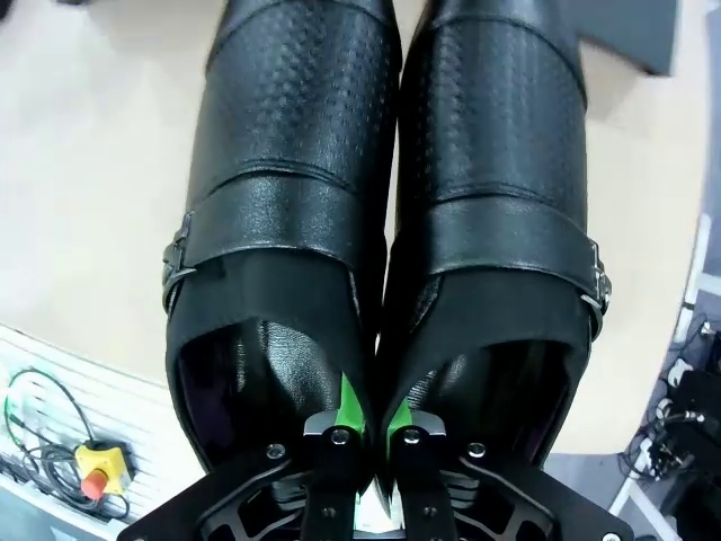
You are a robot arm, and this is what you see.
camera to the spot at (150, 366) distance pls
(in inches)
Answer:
14.8 in
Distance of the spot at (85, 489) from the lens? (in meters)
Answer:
0.450 m
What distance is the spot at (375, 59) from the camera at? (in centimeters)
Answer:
12.6 cm
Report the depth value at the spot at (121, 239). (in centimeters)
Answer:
35.6 cm
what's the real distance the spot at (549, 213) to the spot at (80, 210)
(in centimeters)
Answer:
43.0 cm
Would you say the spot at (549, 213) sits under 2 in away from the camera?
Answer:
no
